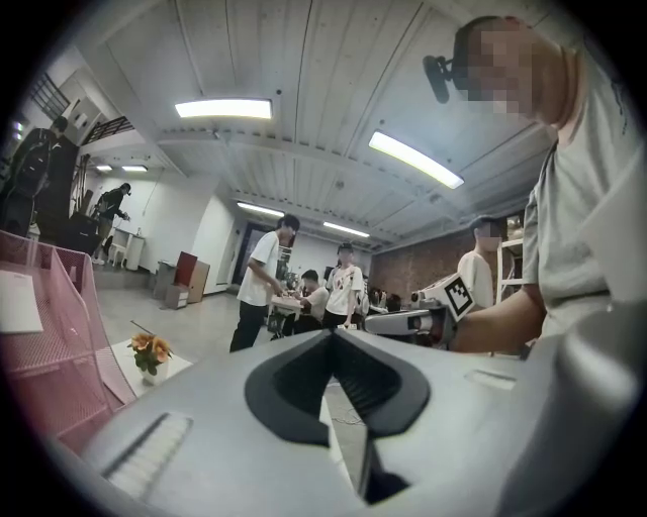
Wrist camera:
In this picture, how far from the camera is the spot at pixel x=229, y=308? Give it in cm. approximately 312.1 cm
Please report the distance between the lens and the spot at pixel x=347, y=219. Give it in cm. approximately 410.9 cm
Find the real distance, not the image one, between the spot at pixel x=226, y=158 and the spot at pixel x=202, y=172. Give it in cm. approximately 115.8 cm
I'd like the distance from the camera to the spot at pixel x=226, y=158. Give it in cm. approximately 228.2 cm
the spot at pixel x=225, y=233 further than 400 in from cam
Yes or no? no
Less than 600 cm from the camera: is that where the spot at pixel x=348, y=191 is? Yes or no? yes
